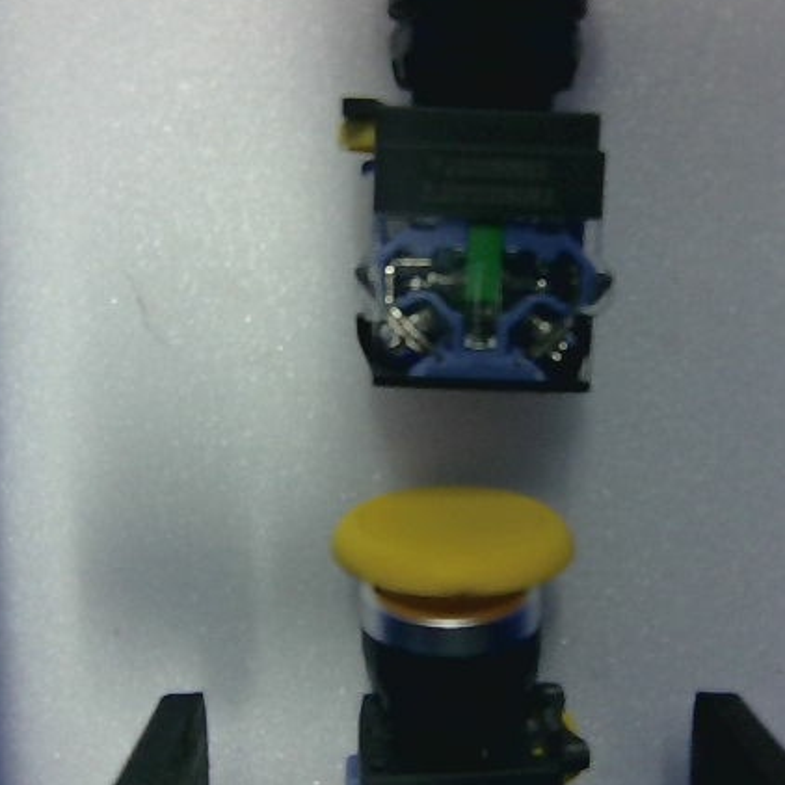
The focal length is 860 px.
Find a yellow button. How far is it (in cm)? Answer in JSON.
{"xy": [426, 542], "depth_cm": 13.7}
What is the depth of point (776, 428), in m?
0.157
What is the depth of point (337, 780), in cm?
16.6
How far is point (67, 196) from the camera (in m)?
0.150
